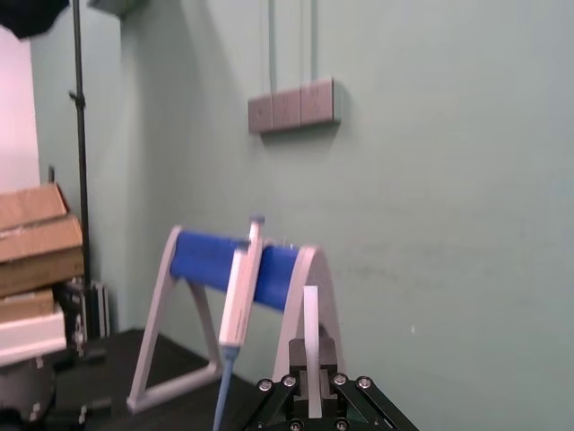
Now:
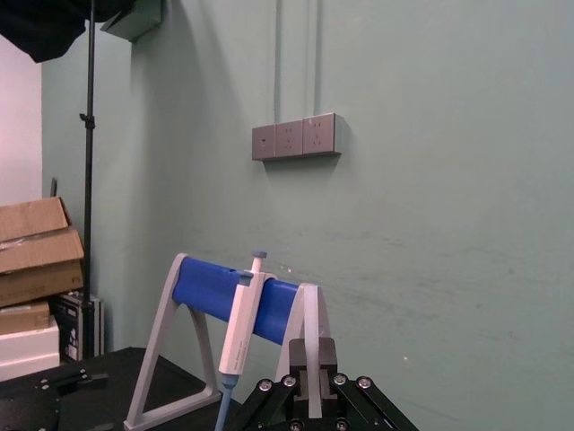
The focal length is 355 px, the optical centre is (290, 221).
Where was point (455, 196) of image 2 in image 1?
[461, 159]
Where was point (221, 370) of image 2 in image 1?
[221, 341]
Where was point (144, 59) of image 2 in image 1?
[135, 35]
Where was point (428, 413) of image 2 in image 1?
[436, 383]
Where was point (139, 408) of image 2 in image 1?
[141, 385]
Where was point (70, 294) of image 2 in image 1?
[73, 280]
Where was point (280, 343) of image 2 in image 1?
[281, 309]
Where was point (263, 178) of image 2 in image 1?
[261, 152]
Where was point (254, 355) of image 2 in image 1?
[256, 332]
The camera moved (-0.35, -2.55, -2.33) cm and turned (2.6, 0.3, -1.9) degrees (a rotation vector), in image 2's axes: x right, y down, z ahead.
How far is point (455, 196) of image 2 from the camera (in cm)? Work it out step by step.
Same point in image 1: (461, 159)
Lens distortion: small
With the camera's turn undone = (461, 159) rotated by (-2.6, -0.3, 1.9) degrees = (459, 181)
Parallax in y = 181 − 196 = -15 px
Pixels from centre = 181 − 221 = -40 px
Depth = (focal length × move down − pixels from centre × move ahead) / parallax = (355 × (-2.55) − (-40) × (-2.33)) / (-15) = (-905.25 − 93.2) / (-15) = -998.45 / (-15) = 66.6 cm
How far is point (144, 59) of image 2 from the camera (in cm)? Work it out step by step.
Same point in image 1: (135, 35)
Lens distortion: small
With the camera's turn undone = (135, 35) rotated by (-2.6, -0.3, 1.9) degrees = (142, 50)
Parallax in y = 50 − 59 = -9 px, too small to triangulate
Estimated depth ≈ 139.5 cm
